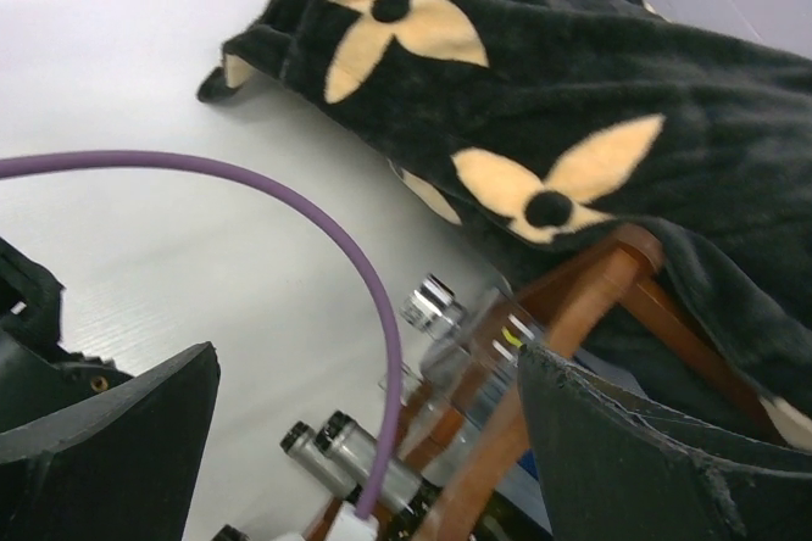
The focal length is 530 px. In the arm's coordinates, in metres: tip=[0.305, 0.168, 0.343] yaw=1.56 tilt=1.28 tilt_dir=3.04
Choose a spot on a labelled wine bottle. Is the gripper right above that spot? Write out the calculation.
Labelled wine bottle: pixel (343, 441)
Going straight down, the gripper lands at: (251, 453)
Error right in the image ~ 0.042 m
Error up in the image ~ -0.004 m
Image right, in the arm's axes = (cos(yaw), sin(yaw)) = (cos(1.56), sin(1.56)) = (0.011, 1.000)
Image up, in the arm's axes = (-sin(yaw), cos(yaw)) = (-1.000, 0.011)
Move = error right * image right + error up * image up = 0.042 * (0.011, 1.000) + (-0.004) * (-1.000, 0.011) = (0.004, 0.042) m
Goal = tip + move = (0.305, 0.168) + (0.004, 0.042) = (0.309, 0.210) m
Distance to move = sqrt(0.004**2 + 0.042**2) = 0.042 m
Lined up (within 0.02 m)? 0.042 >= 0.02, so no
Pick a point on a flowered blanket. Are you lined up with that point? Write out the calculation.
Flowered blanket: pixel (566, 116)
Going straight down, the gripper lands at: (251, 453)
Error right in the image ~ 0.165 m
Error up in the image ~ 0.200 m
Image right, in the arm's axes = (cos(yaw), sin(yaw)) = (cos(1.56), sin(1.56)) = (0.011, 1.000)
Image up, in the arm's axes = (-sin(yaw), cos(yaw)) = (-1.000, 0.011)
Move = error right * image right + error up * image up = 0.165 * (0.011, 1.000) + 0.200 * (-1.000, 0.011) = (-0.198, 0.167) m
Goal = tip + move = (0.305, 0.168) + (-0.198, 0.167) = (0.107, 0.335) m
Distance to move = sqrt((-0.198)**2 + 0.167**2) = 0.259 m
Lined up (within 0.02 m)? 0.259 >= 0.02, so no
